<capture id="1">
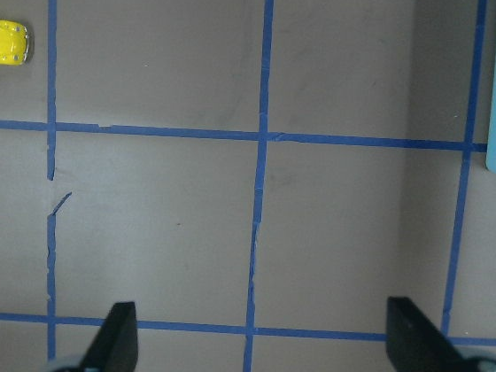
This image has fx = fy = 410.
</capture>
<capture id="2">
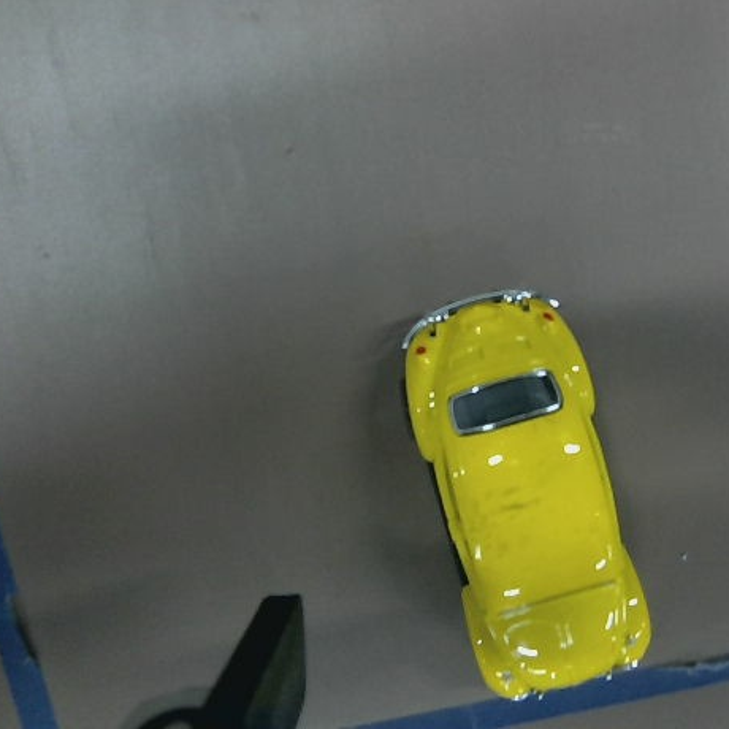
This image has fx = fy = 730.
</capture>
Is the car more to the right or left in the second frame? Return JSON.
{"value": "right"}
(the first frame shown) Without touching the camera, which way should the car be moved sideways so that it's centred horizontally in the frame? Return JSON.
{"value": "right"}
